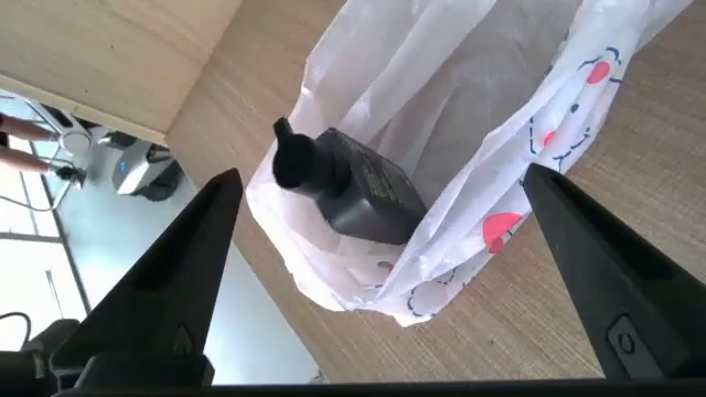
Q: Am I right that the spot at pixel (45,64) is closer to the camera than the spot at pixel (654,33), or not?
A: No
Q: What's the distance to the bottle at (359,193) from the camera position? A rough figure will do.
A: 0.21 m
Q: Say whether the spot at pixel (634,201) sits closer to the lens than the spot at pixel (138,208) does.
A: Yes
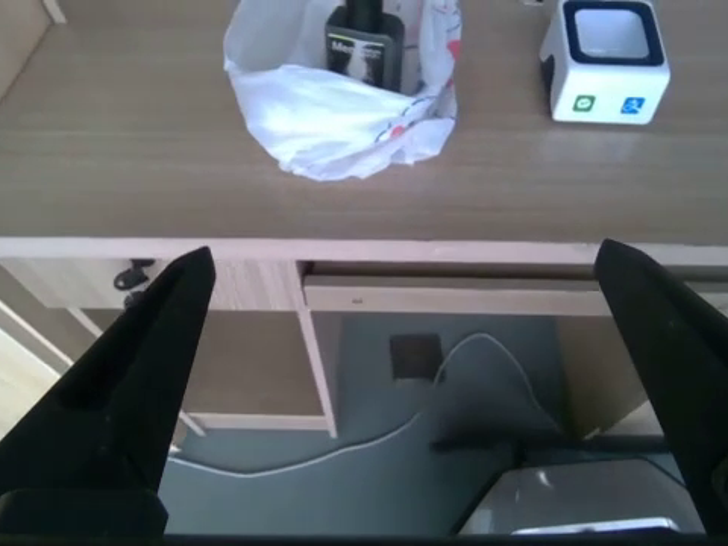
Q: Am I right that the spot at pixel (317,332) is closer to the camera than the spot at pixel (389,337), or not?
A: Yes
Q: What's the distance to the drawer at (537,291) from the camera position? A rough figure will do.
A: 0.51 m
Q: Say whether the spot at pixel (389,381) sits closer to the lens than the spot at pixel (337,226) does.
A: No
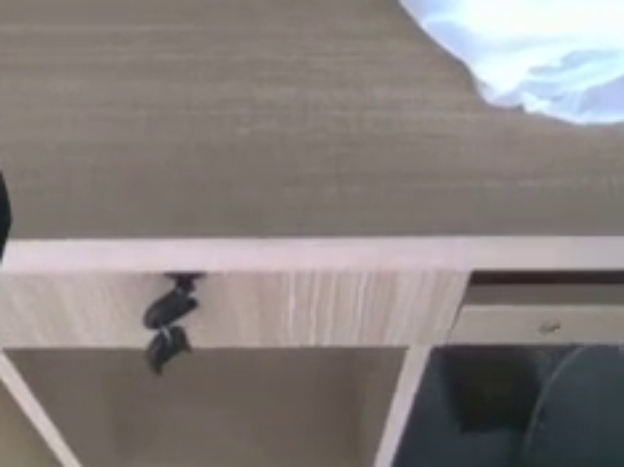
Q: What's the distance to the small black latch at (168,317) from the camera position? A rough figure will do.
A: 0.41 m
